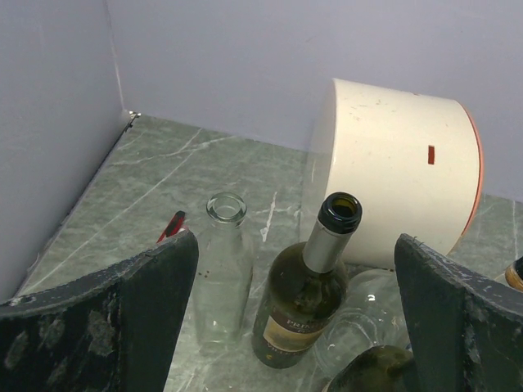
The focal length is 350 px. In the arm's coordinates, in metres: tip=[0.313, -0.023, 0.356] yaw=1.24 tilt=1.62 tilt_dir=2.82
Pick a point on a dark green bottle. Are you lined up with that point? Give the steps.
Dark green bottle: pixel (304, 294)
Spot straight below the gripper: below the image
Gap right in the image ~ 0.037 m
Gap up in the image ~ 0.053 m
Image right, in the arm's axes = (cos(yaw), sin(yaw)) = (cos(1.24), sin(1.24)) = (0.325, 0.946)
Image up, in the arm's axes = (-sin(yaw), cos(yaw)) = (-0.946, 0.325)
Move = gap right * image right + gap up * image up = 0.037 * (0.325, 0.946) + 0.053 * (-0.946, 0.325) = (-0.038, 0.052) m
New position = tip + move = (0.313, -0.023) + (-0.038, 0.052) = (0.275, 0.029) m
Length of the move = sqrt((-0.038)**2 + 0.052**2) = 0.064 m
Lined up (within 0.02 m)? 0.064 >= 0.02, so no
